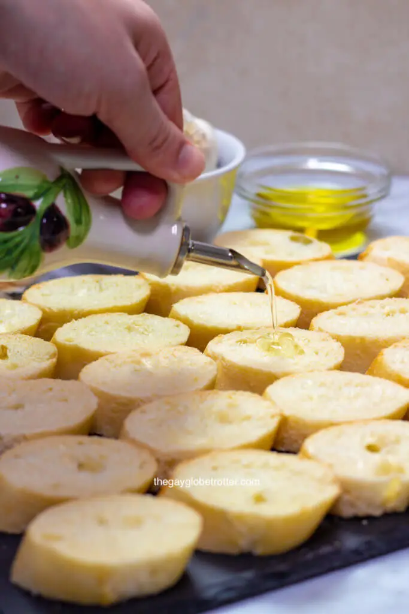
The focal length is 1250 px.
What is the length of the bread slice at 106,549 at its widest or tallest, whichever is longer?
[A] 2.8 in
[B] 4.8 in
[A] 2.8 in

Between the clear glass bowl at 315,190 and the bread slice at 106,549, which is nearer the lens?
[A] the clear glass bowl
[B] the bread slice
[B] the bread slice

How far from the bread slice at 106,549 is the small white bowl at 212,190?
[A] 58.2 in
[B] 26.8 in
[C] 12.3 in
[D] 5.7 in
[C] 12.3 in

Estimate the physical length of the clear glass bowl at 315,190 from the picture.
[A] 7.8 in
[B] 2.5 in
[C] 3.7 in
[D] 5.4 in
[C] 3.7 in

